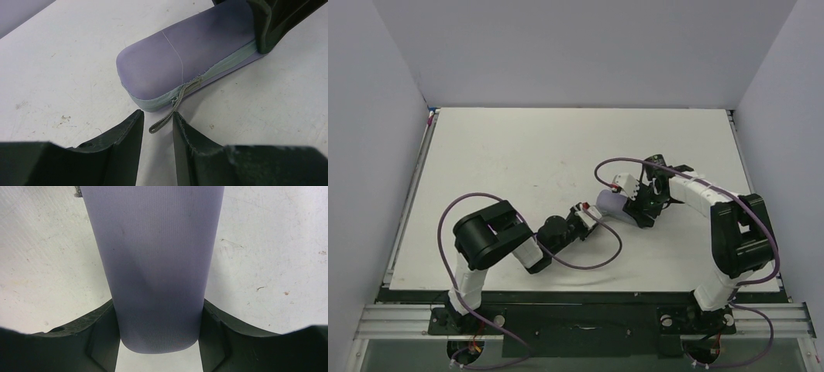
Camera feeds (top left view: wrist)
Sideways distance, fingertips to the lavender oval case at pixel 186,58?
right 2.5 cm
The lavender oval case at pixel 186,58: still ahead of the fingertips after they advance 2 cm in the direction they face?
yes
